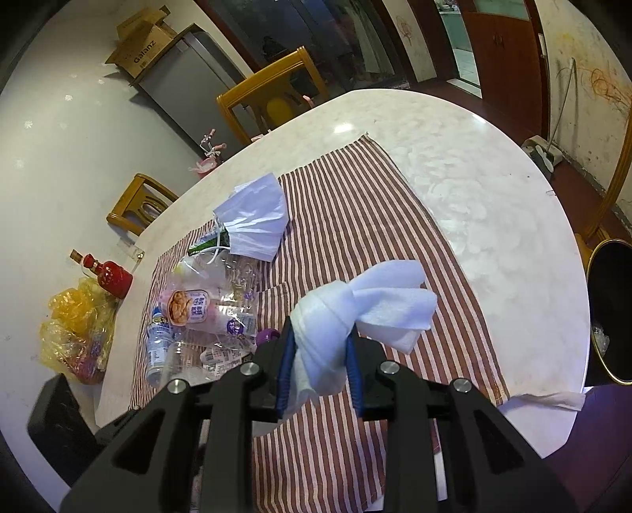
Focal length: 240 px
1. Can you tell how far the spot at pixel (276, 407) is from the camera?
66 millimeters
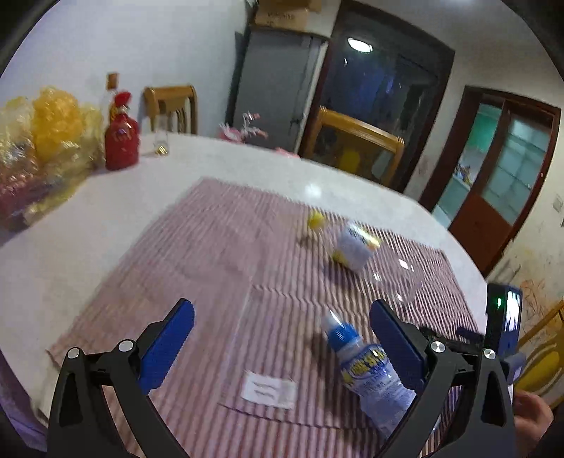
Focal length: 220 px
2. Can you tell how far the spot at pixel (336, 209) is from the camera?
477 millimeters
